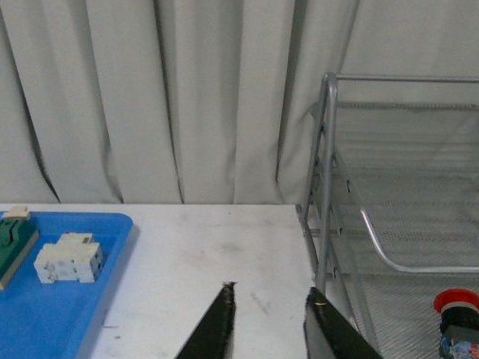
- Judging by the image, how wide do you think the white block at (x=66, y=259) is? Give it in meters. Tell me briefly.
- About 0.084 m across.
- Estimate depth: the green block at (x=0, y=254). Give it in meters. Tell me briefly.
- About 0.513 m from the camera.
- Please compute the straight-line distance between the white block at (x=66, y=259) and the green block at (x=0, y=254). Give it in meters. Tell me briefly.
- Estimated: 0.102 m.
